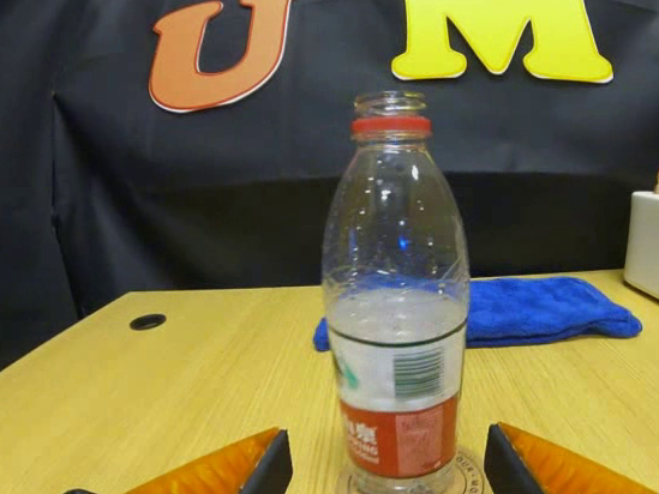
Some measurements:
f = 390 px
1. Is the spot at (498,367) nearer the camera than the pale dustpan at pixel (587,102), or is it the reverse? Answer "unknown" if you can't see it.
unknown
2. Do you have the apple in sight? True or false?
false
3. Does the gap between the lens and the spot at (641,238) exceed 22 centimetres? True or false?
true
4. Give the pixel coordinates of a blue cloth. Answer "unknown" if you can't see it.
(540,309)
